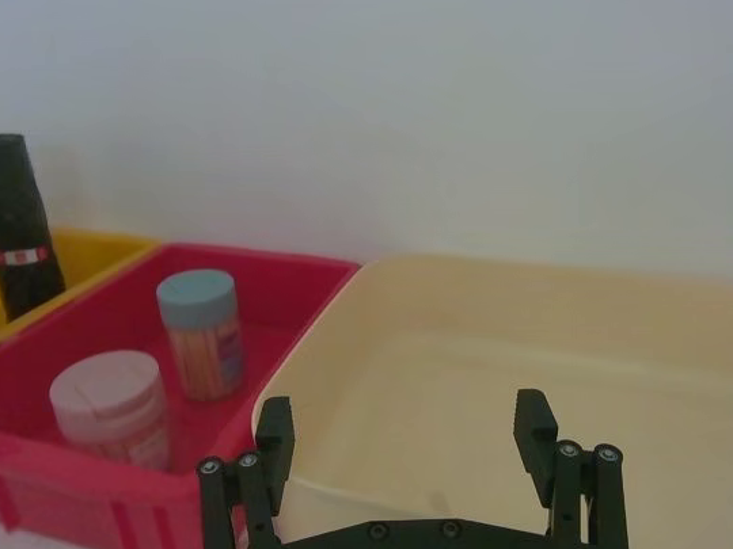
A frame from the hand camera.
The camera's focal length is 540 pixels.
The camera sees the cream bin located at (597,373) at a depth of 39 centimeters.
From where the picture was taken, the red-and-white sticker located at (22,256) is about 41 centimeters away.
The distance from the camera to pixel (162,395) is 27 centimeters.
Along the camera's viewing axis, pixel (564,389) is 37 centimeters out.
